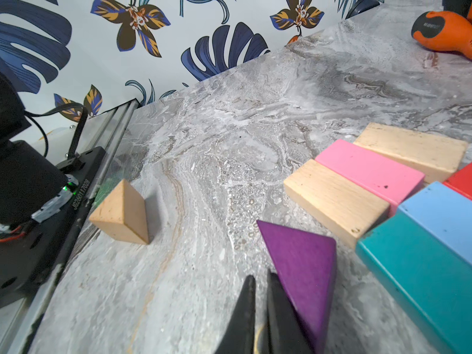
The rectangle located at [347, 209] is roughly 3 centimeters across.
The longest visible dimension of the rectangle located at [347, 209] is 6 centimeters.
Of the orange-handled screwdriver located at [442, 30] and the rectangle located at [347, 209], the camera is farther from the orange-handled screwdriver.
